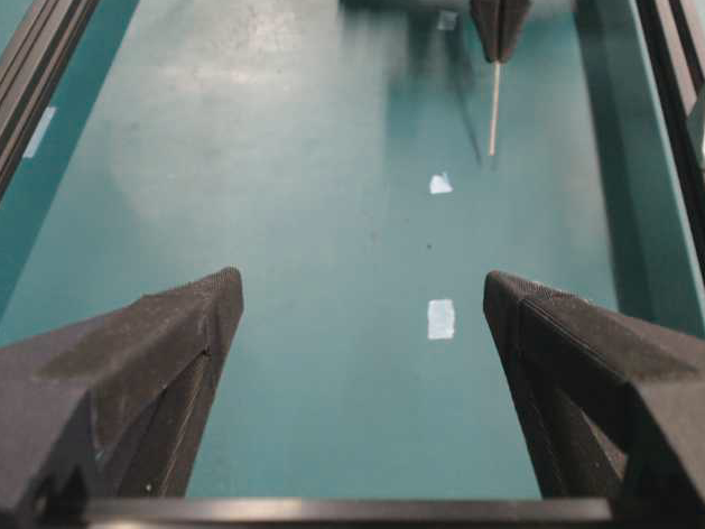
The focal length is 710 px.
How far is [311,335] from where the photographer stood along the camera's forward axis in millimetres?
278

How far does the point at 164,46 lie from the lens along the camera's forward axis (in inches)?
14.90

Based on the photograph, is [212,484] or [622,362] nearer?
[622,362]

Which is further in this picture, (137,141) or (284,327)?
(137,141)

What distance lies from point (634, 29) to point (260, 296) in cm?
26.1

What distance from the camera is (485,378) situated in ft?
0.881

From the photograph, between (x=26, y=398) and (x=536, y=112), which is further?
(x=536, y=112)

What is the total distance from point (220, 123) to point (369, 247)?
10.3cm

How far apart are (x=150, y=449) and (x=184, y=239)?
0.186m

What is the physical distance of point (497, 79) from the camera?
36.6 cm

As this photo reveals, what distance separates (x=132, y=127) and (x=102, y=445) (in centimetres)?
27.6

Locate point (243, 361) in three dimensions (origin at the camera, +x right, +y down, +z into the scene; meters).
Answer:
(-0.041, 0.037, 0.271)

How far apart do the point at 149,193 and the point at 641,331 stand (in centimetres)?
24.7

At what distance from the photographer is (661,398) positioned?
9.2 centimetres

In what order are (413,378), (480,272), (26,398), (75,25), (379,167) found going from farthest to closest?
(75,25), (379,167), (480,272), (413,378), (26,398)

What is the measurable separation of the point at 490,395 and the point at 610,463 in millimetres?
138

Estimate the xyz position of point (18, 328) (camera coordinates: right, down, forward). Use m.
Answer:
(-0.131, 0.025, 0.278)

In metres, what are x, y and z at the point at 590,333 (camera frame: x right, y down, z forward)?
(0.039, 0.011, 0.116)

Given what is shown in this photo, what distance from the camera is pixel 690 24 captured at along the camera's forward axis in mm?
344

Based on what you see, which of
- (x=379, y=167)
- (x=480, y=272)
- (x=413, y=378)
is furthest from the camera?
(x=379, y=167)

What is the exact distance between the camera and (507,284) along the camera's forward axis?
0.492 feet

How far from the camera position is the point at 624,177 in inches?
12.96

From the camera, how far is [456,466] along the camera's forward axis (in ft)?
0.815
